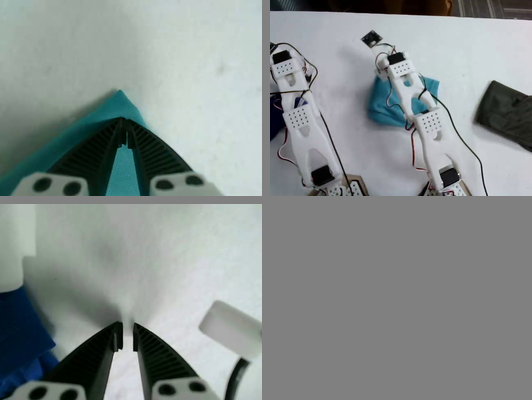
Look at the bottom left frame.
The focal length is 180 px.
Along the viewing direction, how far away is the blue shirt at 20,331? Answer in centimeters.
11.3
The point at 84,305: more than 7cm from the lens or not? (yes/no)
yes
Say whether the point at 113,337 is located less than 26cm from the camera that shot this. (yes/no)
yes
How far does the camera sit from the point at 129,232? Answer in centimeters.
11.3
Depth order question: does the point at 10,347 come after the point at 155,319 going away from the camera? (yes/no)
no
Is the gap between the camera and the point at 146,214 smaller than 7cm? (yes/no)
no
